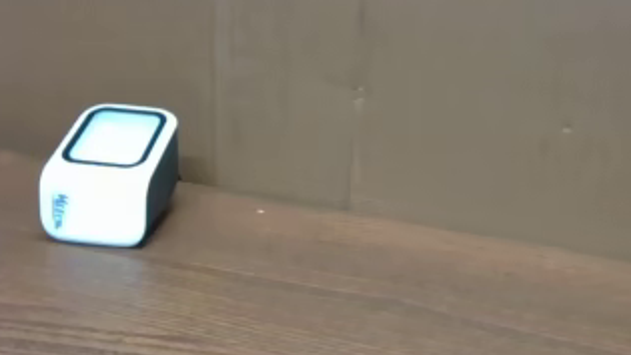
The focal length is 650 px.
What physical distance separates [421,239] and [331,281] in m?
0.126

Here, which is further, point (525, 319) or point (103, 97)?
point (103, 97)

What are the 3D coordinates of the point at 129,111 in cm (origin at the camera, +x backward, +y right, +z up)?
(-62.5, -16.9, 5.9)

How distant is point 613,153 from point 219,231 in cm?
36.5

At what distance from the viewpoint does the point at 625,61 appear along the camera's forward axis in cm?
54.2

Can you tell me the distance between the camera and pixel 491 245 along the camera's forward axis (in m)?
0.607

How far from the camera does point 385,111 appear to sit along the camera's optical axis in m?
0.625

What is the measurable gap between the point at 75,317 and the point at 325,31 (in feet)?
1.092

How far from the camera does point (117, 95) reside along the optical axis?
71.7 cm

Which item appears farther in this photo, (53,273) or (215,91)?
(215,91)

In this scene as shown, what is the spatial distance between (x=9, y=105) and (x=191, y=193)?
9.69 inches

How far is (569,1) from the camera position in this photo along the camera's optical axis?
543 mm

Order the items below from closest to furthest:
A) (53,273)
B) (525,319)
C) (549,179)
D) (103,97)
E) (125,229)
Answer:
1. (525,319)
2. (53,273)
3. (125,229)
4. (549,179)
5. (103,97)

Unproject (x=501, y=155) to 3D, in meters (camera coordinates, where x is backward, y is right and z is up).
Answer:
(-0.601, 0.176, 0.021)

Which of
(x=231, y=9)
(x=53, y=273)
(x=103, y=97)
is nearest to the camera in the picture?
(x=53, y=273)

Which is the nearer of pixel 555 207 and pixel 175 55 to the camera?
pixel 555 207

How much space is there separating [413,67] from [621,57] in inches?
7.13

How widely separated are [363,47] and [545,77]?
0.549 feet

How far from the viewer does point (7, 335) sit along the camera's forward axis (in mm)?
438

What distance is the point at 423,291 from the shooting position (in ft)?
1.709

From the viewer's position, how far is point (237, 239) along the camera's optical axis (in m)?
0.594

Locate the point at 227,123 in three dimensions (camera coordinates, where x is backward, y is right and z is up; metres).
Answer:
(-0.684, -0.088, 0.054)

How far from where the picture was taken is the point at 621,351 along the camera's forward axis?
17.70 inches
